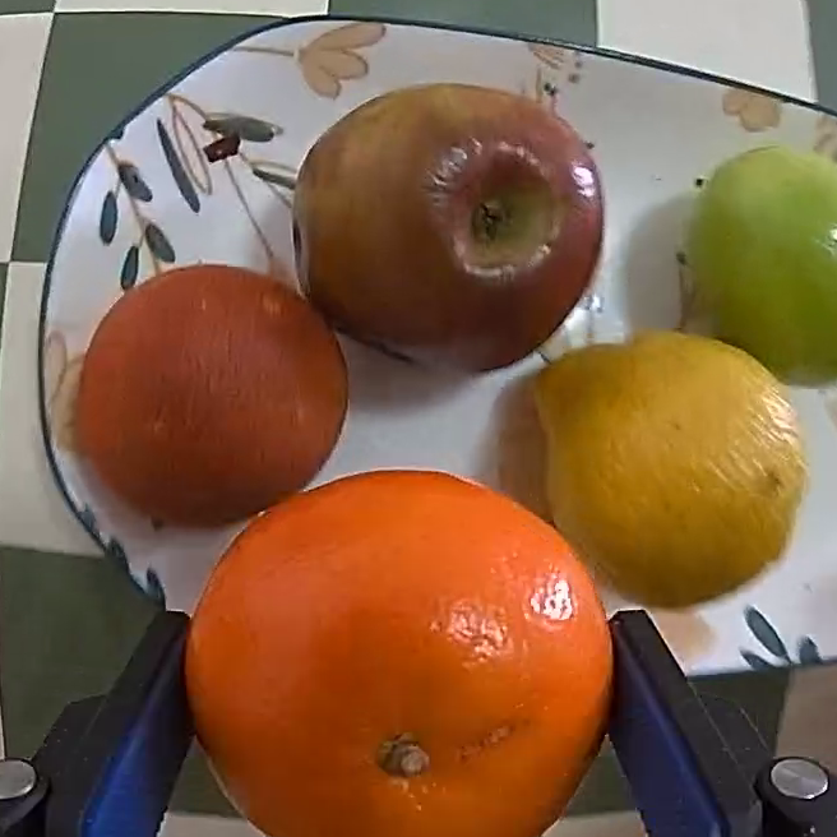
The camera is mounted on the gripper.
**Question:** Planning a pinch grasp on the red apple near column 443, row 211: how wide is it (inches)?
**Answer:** The red apple near column 443, row 211: about 2.4 inches.

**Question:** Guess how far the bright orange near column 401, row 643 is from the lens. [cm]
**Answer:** Close to 8.5 centimeters.

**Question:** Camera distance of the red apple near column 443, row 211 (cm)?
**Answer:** It's roughly 13.6 centimeters from the lens.

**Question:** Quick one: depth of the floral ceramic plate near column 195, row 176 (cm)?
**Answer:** Around 17.7 centimeters.

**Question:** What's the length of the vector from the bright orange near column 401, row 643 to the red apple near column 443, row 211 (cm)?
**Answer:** ~8.0 centimeters

